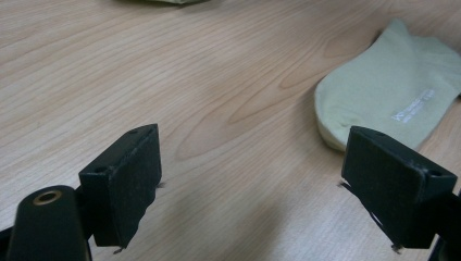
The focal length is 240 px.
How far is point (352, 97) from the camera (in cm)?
17.2
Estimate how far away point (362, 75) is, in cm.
18.7
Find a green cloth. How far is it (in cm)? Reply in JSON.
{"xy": [388, 94], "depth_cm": 18.0}
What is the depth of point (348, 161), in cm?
9.6
